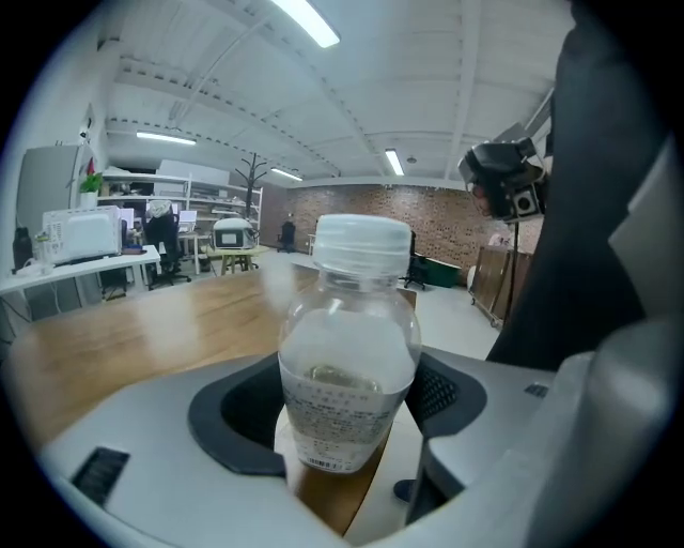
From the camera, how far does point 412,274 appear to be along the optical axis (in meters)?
3.453

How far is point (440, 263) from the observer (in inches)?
136.47

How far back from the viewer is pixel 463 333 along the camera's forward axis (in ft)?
5.468

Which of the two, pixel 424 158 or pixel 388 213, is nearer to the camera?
pixel 424 158

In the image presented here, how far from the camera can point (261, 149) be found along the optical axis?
10.799 feet

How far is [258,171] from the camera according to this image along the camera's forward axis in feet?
13.452

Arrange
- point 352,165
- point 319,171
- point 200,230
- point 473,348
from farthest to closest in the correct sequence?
1. point 319,171
2. point 352,165
3. point 200,230
4. point 473,348

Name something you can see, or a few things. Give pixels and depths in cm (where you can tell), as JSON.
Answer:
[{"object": "small clear plastic bottle", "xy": [350, 352]}, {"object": "white ribbed screw cap", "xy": [363, 245], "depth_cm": 5.4}]

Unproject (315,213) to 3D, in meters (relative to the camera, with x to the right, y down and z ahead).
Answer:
(-0.948, -2.018, 5.258)

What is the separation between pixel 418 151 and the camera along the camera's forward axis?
9.557 feet

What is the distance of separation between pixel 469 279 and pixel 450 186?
2546 mm

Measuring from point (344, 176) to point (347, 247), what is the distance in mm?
5725

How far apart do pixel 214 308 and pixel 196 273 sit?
3168mm

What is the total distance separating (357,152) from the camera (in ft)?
11.261

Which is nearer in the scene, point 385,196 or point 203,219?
point 203,219

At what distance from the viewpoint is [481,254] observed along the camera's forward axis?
2.534 metres

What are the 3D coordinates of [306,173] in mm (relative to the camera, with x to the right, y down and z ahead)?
(-1251, -3303, 4826)

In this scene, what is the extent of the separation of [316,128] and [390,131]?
4.718ft
